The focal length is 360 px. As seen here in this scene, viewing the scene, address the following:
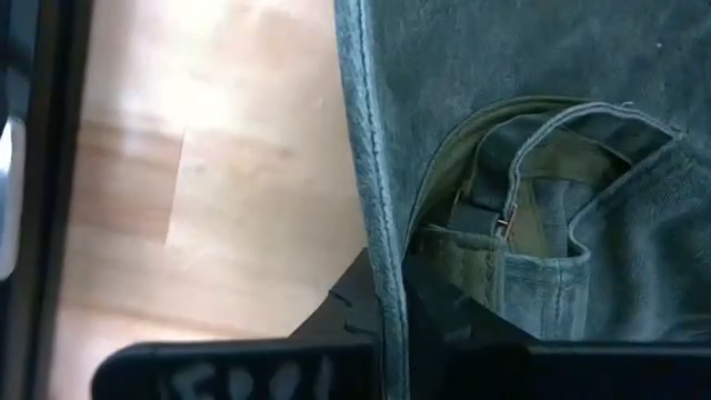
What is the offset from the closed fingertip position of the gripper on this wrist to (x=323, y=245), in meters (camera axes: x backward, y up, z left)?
(-0.021, 0.004, 0.023)

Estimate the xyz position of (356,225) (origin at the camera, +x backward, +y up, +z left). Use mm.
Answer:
(-130, -8, 1)

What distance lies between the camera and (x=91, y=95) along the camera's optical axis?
111 millimetres

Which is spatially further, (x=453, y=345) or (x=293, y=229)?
(x=293, y=229)

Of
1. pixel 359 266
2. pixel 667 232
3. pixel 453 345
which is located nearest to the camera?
pixel 453 345

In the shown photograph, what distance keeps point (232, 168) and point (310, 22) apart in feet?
0.177

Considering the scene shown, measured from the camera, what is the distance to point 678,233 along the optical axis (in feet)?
0.417

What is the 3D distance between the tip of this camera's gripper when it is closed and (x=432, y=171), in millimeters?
33

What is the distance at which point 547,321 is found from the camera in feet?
0.416

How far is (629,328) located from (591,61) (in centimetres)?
9.8

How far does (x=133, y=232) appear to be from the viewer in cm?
12.3

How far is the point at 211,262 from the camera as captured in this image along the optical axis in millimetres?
128

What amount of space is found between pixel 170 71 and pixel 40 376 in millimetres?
115

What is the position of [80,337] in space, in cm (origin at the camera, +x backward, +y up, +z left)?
(-12.8, -4.8, 10.0)

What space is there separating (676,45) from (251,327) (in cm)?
17.6

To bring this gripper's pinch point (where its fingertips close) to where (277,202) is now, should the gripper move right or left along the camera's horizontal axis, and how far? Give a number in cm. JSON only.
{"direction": "left", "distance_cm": 3.9}

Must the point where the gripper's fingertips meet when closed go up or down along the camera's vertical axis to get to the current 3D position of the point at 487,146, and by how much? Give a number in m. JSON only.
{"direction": "up", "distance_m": 0.038}

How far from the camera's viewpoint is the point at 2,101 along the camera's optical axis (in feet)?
0.298

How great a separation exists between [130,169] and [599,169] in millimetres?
160

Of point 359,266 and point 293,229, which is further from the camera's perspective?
point 293,229

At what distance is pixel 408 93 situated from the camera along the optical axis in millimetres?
112

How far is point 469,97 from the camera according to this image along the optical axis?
0.382 feet

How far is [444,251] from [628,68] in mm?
87

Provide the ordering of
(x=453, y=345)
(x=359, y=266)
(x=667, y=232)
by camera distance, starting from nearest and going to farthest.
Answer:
(x=453, y=345), (x=359, y=266), (x=667, y=232)

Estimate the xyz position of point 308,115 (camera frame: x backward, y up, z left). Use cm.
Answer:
(-12.1, 3.0, 1.7)

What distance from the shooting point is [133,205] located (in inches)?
4.76

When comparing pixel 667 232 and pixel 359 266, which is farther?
pixel 667 232
